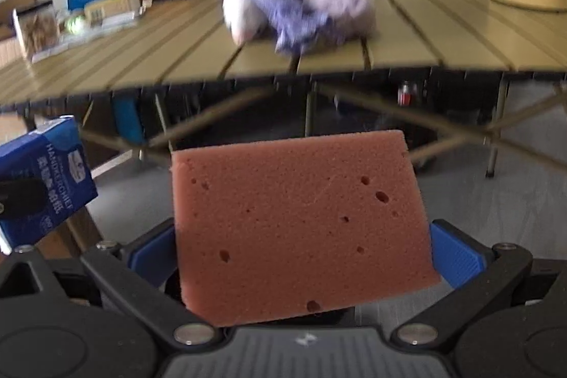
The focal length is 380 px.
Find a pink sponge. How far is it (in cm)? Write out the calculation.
Location: (302, 225)
Endpoints: (294, 138), (313, 313)
Size in pixels = sqrt((313 - 294)**2 + (313 - 138)**2) = 176 px
Actual size ~ 6.2 cm
Depth = focal length * actual size / size in pixels = 380 * 6.2 / 176 = 13.4 cm
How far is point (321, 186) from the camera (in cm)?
13.3
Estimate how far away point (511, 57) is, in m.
0.29
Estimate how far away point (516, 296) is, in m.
0.08
